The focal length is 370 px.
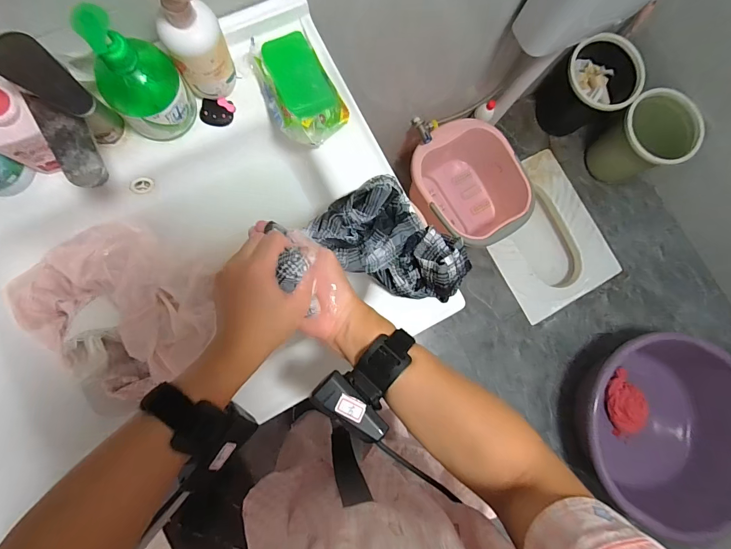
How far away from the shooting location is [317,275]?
0.335 m

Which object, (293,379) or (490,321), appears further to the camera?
(490,321)

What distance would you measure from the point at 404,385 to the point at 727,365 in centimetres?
131.3

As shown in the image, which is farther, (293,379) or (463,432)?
(293,379)

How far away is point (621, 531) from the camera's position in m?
0.216

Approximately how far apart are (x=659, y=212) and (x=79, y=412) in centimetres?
183.2

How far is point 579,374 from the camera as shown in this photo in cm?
129.4

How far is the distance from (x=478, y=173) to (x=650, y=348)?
86.2 centimetres

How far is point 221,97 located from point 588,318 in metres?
1.372

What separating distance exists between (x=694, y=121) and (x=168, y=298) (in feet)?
5.272

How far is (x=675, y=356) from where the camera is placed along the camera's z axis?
1.218 meters

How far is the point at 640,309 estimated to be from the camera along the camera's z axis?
4.503 ft

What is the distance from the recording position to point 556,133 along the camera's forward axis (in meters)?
1.495

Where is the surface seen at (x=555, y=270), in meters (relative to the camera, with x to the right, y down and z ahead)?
(0.762, -0.017, 1.468)

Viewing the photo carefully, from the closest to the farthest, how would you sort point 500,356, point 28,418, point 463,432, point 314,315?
point 463,432 → point 314,315 → point 28,418 → point 500,356

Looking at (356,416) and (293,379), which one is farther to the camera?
(293,379)

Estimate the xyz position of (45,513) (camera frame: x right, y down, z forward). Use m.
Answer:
(-0.193, 0.144, 0.224)

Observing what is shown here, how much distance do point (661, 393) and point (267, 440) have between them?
4.506ft

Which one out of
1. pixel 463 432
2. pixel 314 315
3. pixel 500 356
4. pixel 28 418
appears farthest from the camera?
pixel 500 356

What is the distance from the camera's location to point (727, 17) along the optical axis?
1168 mm

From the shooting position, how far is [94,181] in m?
0.348

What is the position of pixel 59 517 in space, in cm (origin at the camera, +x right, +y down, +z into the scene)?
(-18.3, 14.5, 22.1)

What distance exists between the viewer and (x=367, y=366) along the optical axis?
0.321 m
